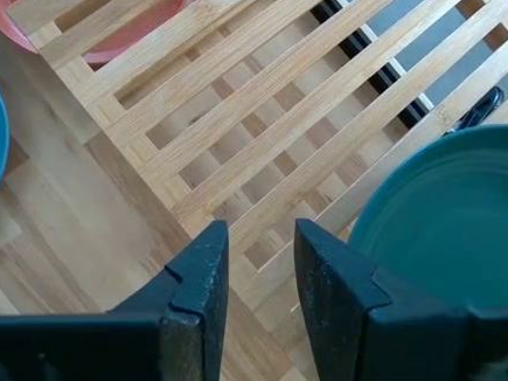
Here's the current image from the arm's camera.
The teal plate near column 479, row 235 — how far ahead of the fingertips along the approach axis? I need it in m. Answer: 0.077 m
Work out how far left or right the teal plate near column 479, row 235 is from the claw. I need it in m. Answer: 0.121 m right
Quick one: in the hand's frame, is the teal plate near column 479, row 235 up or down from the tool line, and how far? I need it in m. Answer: 0.045 m down
